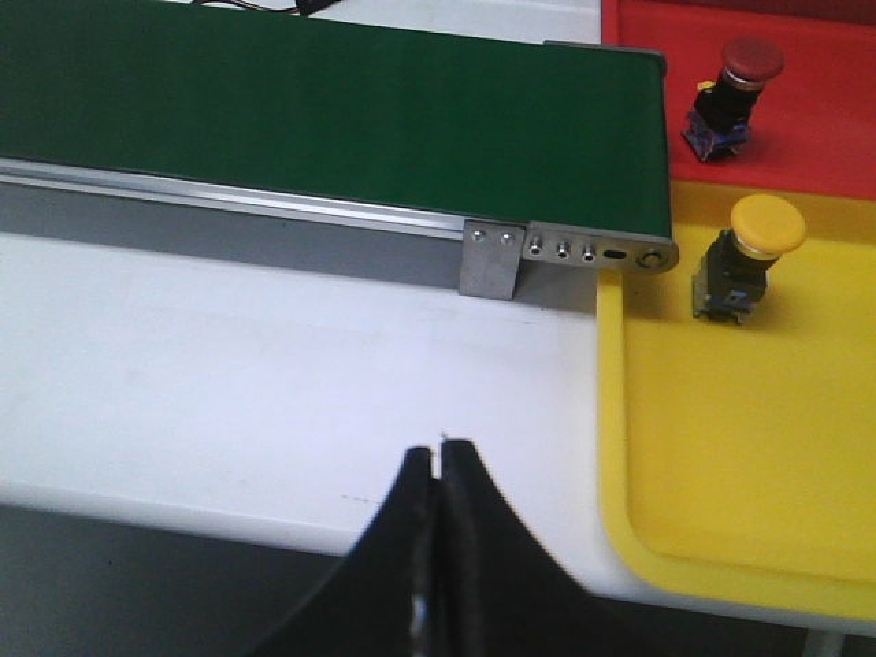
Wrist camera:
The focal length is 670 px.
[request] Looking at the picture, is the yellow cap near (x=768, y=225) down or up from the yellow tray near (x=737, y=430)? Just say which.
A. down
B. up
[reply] B
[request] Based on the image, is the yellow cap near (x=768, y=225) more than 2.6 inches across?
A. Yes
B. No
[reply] B
